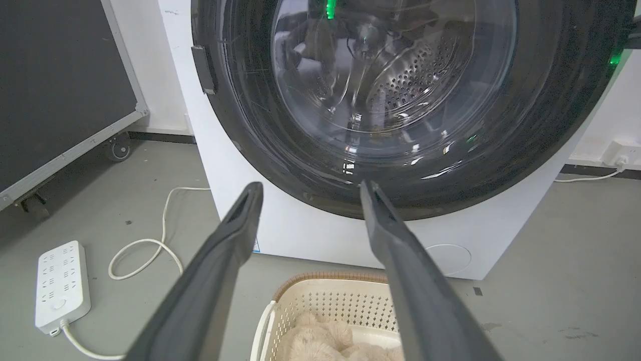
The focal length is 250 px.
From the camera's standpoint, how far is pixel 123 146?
1.02 m

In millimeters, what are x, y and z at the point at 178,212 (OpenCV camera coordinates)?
(-442, 118, 765)

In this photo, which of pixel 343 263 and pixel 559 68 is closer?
pixel 559 68

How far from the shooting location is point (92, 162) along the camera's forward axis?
3.353 ft

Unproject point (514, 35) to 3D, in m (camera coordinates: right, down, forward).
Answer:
(0.240, -0.171, 0.286)

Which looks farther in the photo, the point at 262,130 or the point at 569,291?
the point at 569,291

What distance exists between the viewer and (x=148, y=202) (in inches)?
31.86

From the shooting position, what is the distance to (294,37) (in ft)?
1.10

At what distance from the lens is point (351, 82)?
15.04 inches

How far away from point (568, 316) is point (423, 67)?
63.0cm

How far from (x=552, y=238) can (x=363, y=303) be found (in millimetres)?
633

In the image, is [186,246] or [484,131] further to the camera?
[186,246]

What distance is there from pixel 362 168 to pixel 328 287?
0.22 m

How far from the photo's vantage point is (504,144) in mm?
309

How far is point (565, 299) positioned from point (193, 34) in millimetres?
892

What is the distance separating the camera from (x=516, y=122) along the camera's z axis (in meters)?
0.29

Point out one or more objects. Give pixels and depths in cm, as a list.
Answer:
- black wheeled panel (59, 74): 70.5 cm
- washing machine door (550, 125): 28.0 cm
- white machine (300, 235): 53.6 cm

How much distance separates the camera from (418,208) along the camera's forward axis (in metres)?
0.38
